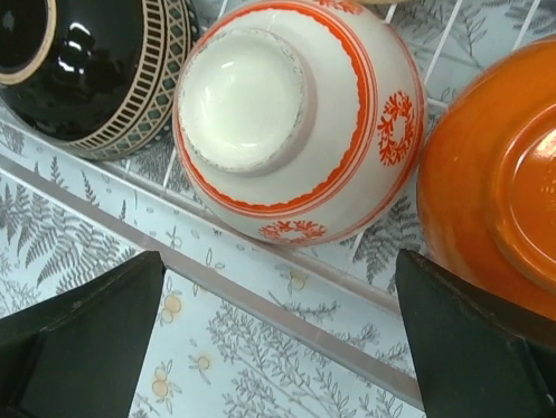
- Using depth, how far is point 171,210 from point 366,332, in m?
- Approximately 0.143 metres.
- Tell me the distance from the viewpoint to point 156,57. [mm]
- Approximately 197 millimetres.
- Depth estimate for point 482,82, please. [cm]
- Approximately 13.9 centimetres.
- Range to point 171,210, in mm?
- Approximately 288 millimetres.
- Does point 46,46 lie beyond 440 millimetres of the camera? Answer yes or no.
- No.
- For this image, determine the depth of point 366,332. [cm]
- Approximately 24.3 centimetres.
